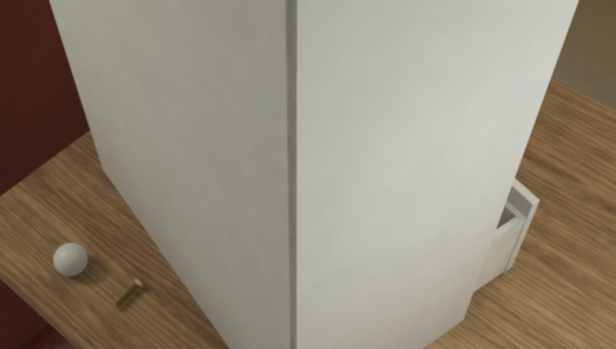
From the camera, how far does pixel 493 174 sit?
2.329ft

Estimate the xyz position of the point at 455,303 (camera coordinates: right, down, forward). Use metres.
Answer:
(0.175, 0.153, 0.912)

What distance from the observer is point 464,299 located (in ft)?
3.025

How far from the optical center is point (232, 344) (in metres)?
0.926

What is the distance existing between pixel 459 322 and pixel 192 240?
366 mm

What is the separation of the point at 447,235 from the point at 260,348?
23.2 centimetres

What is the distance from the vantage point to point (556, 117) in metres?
1.199

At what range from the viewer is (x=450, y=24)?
1.616 ft

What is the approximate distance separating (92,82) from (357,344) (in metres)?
0.424

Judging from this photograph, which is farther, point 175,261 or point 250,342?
point 175,261

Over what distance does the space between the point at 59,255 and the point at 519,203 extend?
57.9 centimetres

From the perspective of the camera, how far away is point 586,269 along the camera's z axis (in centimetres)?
102.9

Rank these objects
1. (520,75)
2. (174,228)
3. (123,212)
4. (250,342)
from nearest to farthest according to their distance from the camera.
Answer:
(520,75), (250,342), (174,228), (123,212)

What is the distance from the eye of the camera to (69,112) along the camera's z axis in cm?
139.0

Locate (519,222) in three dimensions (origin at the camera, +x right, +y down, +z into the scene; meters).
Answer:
(0.251, 0.057, 0.915)

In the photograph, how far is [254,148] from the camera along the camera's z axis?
1.754ft

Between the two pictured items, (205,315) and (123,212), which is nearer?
(205,315)
